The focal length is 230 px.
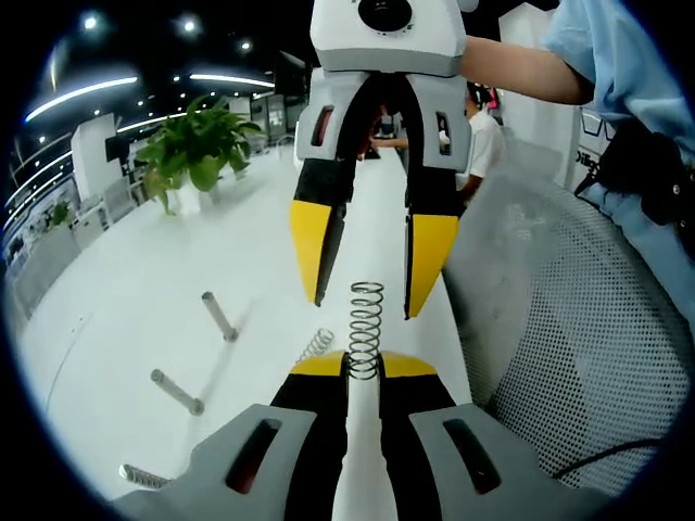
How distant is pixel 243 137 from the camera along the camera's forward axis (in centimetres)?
53.5

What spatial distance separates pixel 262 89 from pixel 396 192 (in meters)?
6.094

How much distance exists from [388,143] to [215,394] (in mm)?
1360

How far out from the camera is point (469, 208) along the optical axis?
11.10 inches

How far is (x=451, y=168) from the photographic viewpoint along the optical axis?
0.092m

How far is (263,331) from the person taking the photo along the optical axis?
211 millimetres

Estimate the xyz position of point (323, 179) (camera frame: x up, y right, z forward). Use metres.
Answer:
(0.035, -0.016, 0.105)

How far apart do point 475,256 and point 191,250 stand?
458 millimetres

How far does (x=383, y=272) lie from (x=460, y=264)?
0.320 feet

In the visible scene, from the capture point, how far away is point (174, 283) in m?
0.270

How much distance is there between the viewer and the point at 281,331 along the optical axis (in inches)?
8.34

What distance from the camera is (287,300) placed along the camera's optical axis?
25.0 centimetres

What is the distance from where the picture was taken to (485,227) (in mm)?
239

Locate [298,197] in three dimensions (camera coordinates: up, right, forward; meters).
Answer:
(0.028, -0.029, 0.109)

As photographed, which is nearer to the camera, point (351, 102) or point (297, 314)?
point (351, 102)

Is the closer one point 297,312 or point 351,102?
point 351,102

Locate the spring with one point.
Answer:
[367,325]
